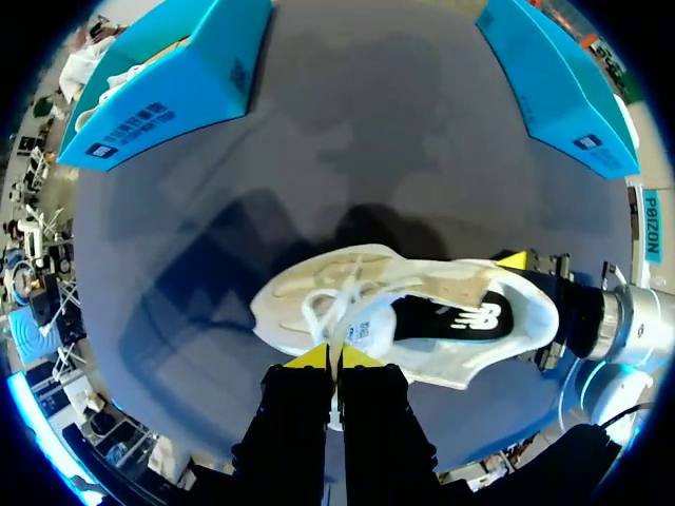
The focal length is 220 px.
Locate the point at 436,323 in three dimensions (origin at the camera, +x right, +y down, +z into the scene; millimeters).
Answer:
(99, 64, 197)

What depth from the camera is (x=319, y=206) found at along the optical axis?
9.04 inches

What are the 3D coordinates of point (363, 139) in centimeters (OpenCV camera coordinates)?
(3.1, -13.1, 22.1)

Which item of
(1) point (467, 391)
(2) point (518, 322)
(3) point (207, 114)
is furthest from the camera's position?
(1) point (467, 391)

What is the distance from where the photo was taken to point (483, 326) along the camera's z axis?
18.8 centimetres

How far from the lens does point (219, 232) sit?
0.238 m

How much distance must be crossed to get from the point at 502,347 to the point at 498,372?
14.9 centimetres

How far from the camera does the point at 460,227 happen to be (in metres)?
0.224

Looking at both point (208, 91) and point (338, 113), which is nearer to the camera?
point (208, 91)

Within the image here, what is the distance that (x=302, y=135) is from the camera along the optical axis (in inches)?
8.78

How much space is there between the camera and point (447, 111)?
0.210m

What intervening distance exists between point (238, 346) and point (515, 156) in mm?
453

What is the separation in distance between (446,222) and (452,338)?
0.125 metres

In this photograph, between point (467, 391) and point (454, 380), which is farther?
point (467, 391)

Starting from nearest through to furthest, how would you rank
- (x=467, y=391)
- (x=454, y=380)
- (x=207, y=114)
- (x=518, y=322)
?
(x=454, y=380) < (x=518, y=322) < (x=207, y=114) < (x=467, y=391)

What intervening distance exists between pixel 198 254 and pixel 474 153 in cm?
36.5

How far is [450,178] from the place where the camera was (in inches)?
8.65

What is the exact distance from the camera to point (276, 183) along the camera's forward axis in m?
0.229

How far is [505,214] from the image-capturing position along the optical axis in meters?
0.219

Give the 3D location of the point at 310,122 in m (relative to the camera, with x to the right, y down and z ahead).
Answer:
(-0.029, -0.155, 0.221)

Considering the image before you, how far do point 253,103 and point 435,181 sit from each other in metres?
0.243

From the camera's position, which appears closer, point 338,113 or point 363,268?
point 363,268

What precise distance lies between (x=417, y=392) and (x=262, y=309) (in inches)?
9.02
